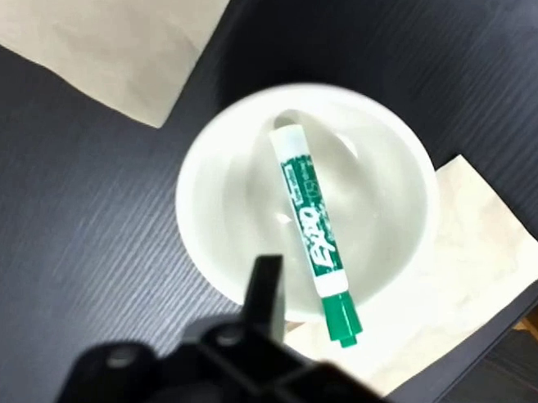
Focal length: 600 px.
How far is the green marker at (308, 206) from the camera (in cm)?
32.1
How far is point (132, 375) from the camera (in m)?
0.101
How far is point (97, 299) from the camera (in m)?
0.386
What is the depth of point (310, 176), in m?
0.317
